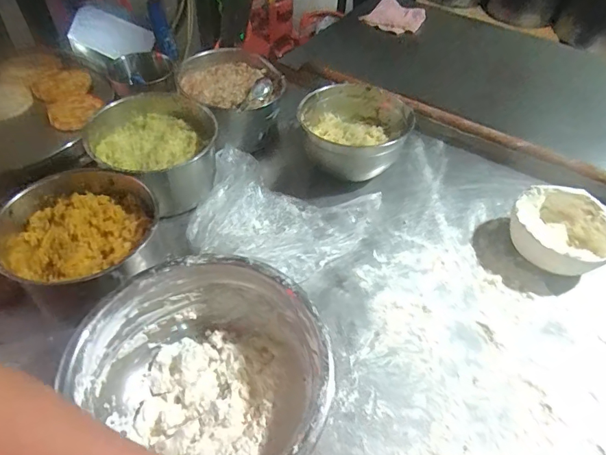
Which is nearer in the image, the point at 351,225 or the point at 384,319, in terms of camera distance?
the point at 384,319

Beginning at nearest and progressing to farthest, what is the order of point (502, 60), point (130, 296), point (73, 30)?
point (130, 296) < point (73, 30) < point (502, 60)

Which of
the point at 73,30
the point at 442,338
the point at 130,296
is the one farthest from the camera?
the point at 73,30

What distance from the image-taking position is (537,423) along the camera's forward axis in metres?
0.542

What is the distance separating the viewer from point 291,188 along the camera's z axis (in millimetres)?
806

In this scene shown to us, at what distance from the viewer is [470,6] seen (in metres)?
2.193

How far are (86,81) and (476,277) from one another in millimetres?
999

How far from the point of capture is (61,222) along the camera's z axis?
0.628 m

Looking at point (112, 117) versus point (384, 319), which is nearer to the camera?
point (384, 319)

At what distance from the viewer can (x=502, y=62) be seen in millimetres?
1394

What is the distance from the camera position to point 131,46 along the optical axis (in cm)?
114.0

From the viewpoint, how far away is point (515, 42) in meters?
1.361

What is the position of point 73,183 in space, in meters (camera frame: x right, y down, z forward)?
(-0.353, -0.067, 0.662)

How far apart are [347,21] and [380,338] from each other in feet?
3.098

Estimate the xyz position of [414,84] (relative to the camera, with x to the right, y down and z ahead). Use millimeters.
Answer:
(354, -454, 1371)

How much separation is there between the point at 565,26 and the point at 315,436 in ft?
7.691

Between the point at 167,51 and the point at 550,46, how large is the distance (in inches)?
46.10

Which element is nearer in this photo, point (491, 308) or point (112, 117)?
point (491, 308)

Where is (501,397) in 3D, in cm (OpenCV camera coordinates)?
(26.1, 22.4, 56.7)

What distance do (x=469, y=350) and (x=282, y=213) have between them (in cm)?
36.9

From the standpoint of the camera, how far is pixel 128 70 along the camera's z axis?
1.059 meters

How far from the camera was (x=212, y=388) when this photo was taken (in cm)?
54.6

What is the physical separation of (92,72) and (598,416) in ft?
4.010
